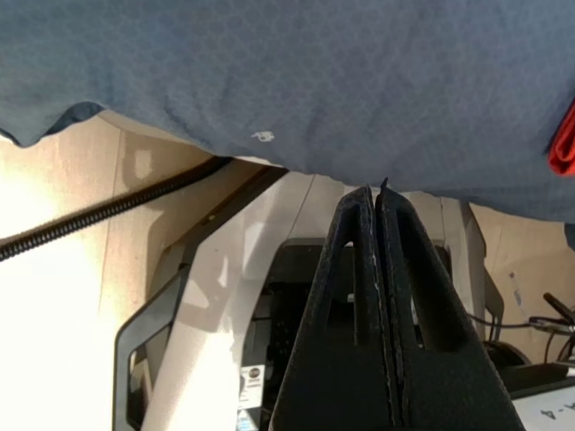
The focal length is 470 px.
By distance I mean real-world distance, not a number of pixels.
distance pixel (205, 299) and pixel (496, 302) 18.3 in
depth of pixel (134, 224) 27.9 in
Figure out whether pixel (218, 393) or pixel (445, 21) is nearer the camera. pixel (445, 21)
depth from camera for pixel (499, 182) 13.0 in
Is the separation between pixel (496, 302) and the camera under 13 in? no
I need to know if pixel (249, 292) is closer than 10 in to the camera. no
What depth would a depth sensor at the camera report for pixel (205, 299)? 20.7 in
What's the as-the-crow-flies distance from pixel (218, 393) to pixel (249, 292)? 4.8 in
